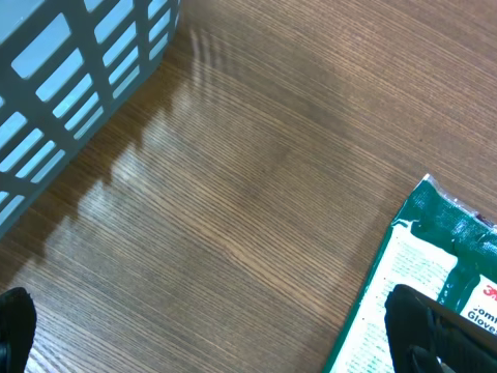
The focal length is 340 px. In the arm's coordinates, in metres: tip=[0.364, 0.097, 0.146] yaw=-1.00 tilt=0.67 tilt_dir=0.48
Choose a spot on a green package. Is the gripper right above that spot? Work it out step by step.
Green package: at (448, 254)
Where the gripper would land: (195, 277)
Error right in the image ≈ 0.194 m
Error up in the image ≈ 0.018 m
Image right, in the arm's axes = (cos(yaw), sin(yaw)) = (cos(-1.00), sin(-1.00)) = (0.540, -0.841)
Image up, in the arm's axes = (-sin(yaw), cos(yaw)) = (0.841, 0.540)
Move = error right × image right + error up × image up = 0.194 × (0.540, -0.841) + 0.018 × (0.841, 0.540) = (0.120, -0.153) m
Goal = tip + move = (0.364, 0.097) + (0.120, -0.153) = (0.484, -0.056) m
Distance to move = √(0.120² + (-0.153)²) = 0.194 m
Lined up (within 0.02 m)? 0.194 ≥ 0.02, so no
